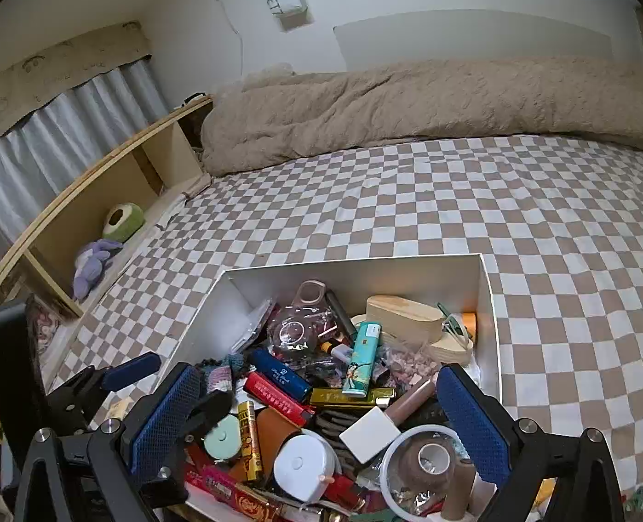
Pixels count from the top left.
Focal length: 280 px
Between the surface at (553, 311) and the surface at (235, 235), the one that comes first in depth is the surface at (553, 311).
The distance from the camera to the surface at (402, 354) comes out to 9.2 inches.
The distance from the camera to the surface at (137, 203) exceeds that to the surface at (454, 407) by 34.2 inches.
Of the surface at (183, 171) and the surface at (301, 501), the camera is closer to the surface at (301, 501).
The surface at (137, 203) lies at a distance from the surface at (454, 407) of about 47.5 inches.
